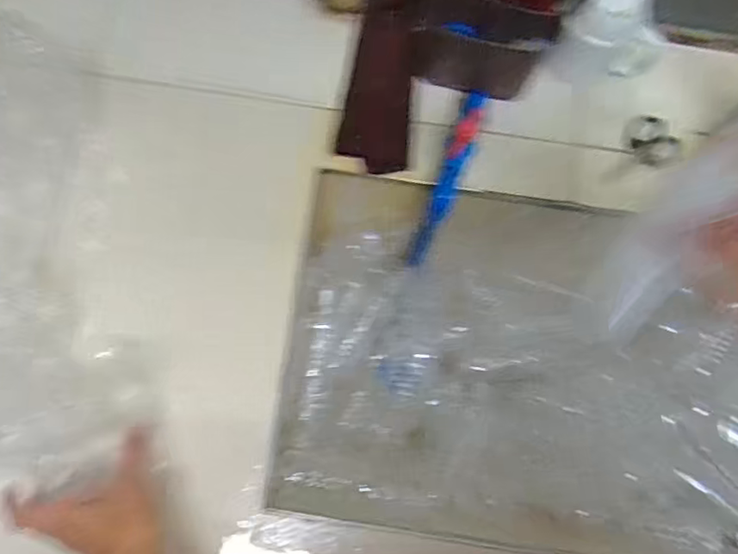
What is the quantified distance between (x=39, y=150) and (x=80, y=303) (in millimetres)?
179

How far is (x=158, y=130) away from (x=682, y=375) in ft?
2.50

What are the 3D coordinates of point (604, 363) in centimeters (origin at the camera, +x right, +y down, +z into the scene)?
(31.5, 11.7, 79.0)

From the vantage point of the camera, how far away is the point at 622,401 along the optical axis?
77.7 centimetres

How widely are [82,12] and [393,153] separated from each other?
430mm

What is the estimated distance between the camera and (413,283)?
849 millimetres

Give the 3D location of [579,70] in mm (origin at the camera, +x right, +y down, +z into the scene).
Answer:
(251, -248, 715)

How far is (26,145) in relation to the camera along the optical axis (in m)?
0.63

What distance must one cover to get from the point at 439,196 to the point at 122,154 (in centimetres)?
39.3

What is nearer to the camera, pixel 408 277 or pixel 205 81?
pixel 205 81

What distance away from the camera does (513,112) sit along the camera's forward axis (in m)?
0.75

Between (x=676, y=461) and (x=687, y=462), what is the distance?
0.01 meters

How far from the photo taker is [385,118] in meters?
0.69

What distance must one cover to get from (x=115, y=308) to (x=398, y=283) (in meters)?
0.39

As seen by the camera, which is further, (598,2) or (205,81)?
(205,81)

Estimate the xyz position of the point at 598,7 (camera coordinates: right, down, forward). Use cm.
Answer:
(25.4, -30.1, 66.8)

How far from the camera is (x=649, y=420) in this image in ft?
2.51

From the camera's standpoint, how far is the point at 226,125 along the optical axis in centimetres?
73.6

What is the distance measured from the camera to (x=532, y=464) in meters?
0.76

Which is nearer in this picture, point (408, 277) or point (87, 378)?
point (87, 378)

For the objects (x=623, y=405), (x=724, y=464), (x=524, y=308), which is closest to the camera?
(x=724, y=464)

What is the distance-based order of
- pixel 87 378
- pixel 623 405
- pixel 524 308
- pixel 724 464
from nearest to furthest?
1. pixel 87 378
2. pixel 724 464
3. pixel 623 405
4. pixel 524 308

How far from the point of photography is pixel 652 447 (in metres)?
0.76
